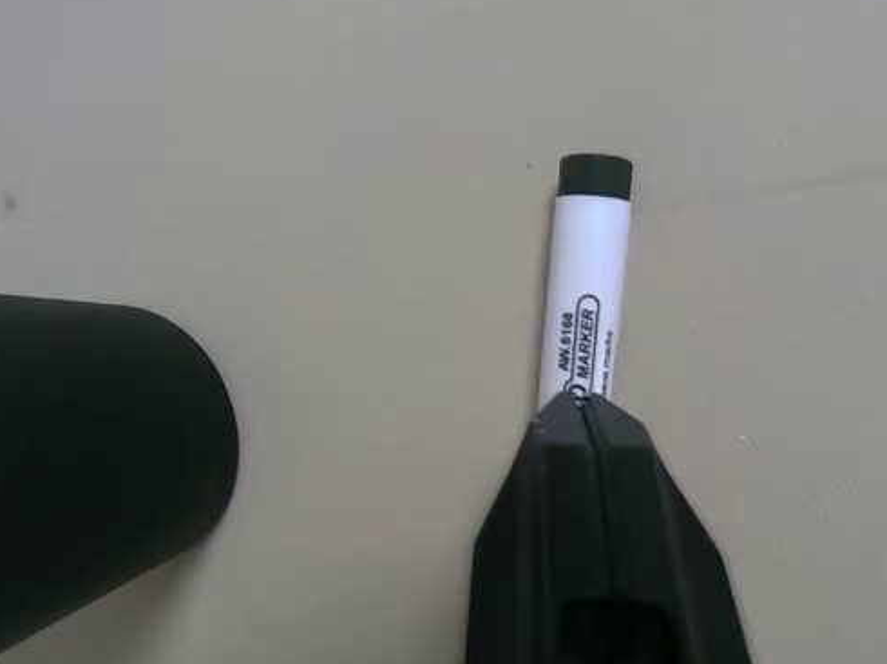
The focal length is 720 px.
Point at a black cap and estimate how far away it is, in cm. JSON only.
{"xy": [587, 174], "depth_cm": 13.3}
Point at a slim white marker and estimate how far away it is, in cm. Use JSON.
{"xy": [591, 223], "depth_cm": 13.3}
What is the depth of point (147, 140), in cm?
16.8
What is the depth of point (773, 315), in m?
0.138
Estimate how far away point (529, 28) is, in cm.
14.5
